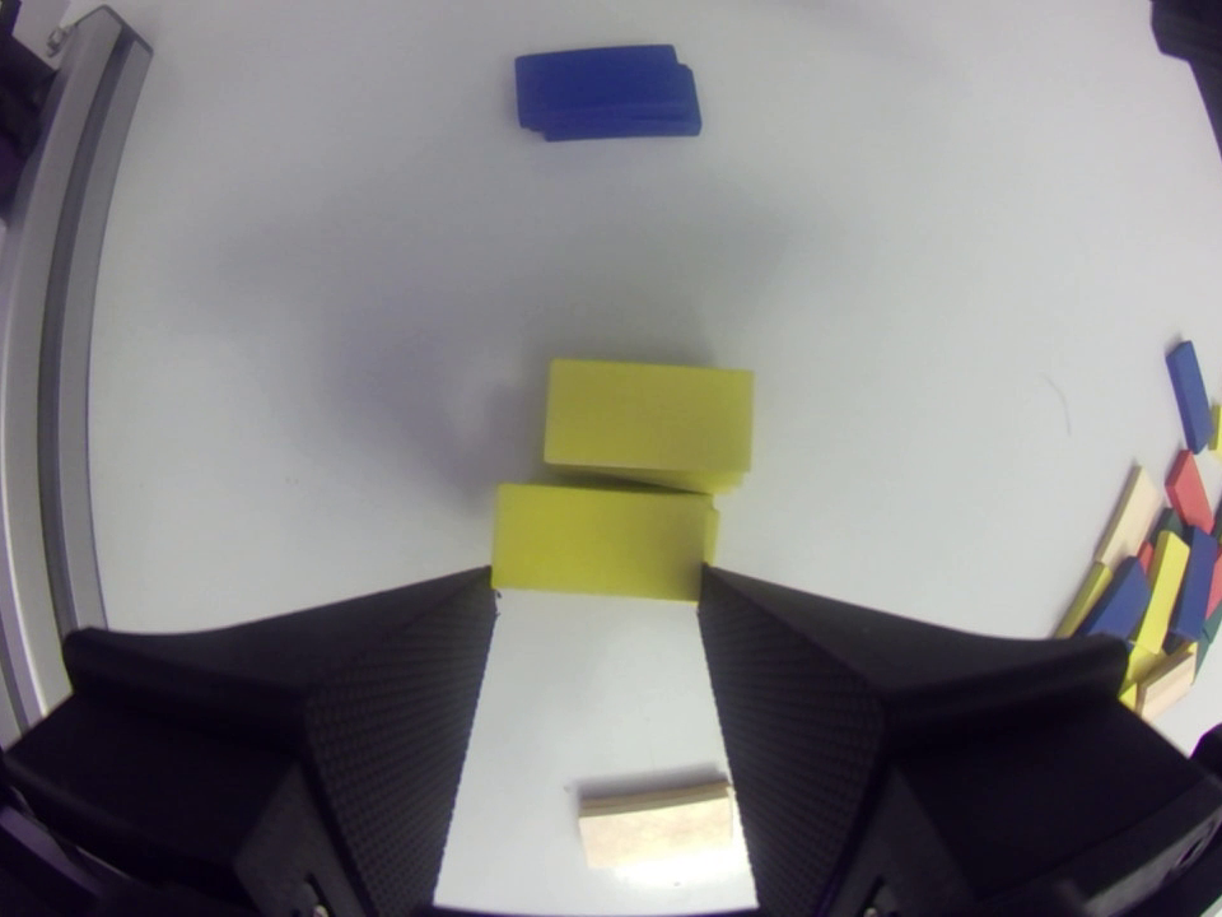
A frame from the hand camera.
From the lens, the yellow brick @ (x=646, y=422) is about 0.12m away.
In real life, the yellow brick @ (x=646, y=422) is about 0.04m long.
The yellow brick @ (x=646, y=422) is roughly 0.02m across.
